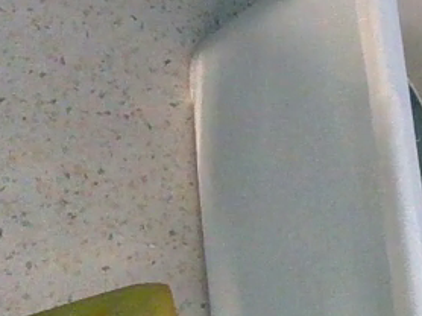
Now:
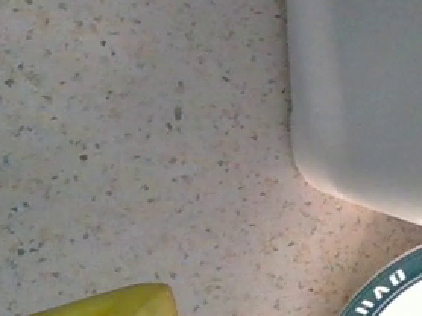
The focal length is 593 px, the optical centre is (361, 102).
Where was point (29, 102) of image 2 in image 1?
out of view
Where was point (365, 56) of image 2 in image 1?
out of view
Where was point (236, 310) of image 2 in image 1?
out of view
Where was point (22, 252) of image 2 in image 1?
out of view
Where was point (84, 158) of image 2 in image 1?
out of view
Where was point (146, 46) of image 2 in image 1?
out of view
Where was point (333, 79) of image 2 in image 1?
out of view
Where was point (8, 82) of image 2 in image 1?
out of view
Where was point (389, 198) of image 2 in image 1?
out of view
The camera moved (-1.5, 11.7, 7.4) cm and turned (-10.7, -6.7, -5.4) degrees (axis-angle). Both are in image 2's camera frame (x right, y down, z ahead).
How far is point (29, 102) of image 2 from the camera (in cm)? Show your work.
In image 1: out of view, so can't triangulate
Depth by eye ≈ 21.7 cm
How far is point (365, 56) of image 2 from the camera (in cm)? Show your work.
In image 1: out of view, so can't triangulate
Depth by eye ≈ 22.4 cm
